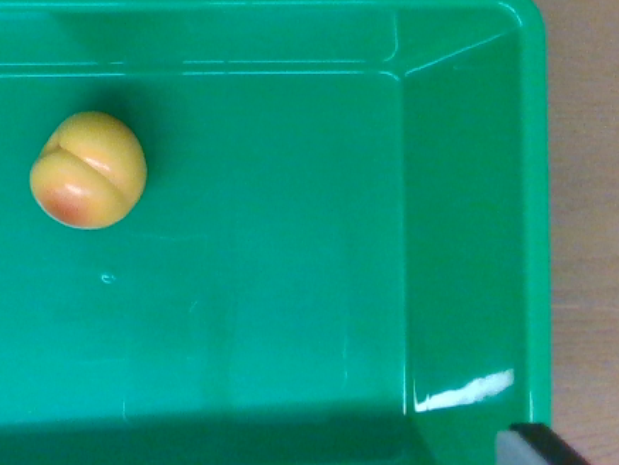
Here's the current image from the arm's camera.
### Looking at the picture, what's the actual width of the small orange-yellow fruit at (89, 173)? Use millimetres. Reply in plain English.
In reality, the small orange-yellow fruit at (89, 173) is 57 millimetres wide.

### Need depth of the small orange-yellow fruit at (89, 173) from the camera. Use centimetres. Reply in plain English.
The camera is separated from the small orange-yellow fruit at (89, 173) by 44.3 centimetres.

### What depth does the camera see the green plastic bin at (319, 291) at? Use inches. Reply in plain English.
The green plastic bin at (319, 291) appears at a camera distance of 19.8 inches.

